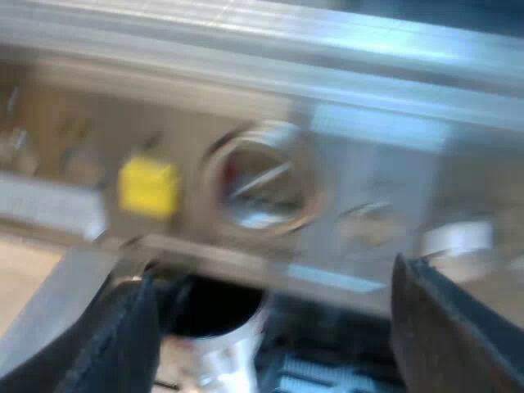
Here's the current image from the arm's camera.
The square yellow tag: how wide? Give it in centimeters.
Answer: 2.7 cm
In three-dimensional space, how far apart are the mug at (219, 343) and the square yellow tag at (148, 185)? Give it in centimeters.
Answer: 14.2 cm
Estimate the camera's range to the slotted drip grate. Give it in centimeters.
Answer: 40.6 cm
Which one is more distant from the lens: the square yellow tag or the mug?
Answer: The mug
